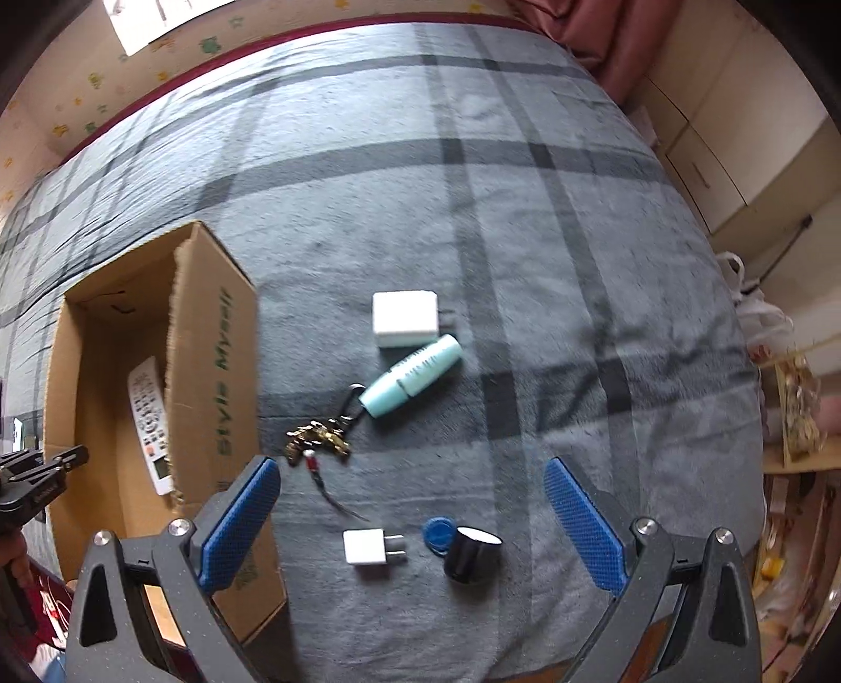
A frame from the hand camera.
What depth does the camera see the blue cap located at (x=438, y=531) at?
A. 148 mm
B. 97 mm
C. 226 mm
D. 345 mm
C.
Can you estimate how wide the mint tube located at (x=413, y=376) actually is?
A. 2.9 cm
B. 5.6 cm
A.
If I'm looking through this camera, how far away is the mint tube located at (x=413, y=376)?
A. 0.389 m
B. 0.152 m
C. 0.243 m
C.
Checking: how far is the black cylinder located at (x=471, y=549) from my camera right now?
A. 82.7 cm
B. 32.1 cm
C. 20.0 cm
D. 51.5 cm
C.
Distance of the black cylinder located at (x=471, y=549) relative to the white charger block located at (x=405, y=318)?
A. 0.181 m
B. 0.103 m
A.
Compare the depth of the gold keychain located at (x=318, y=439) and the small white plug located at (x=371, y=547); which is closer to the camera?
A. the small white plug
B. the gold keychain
A.
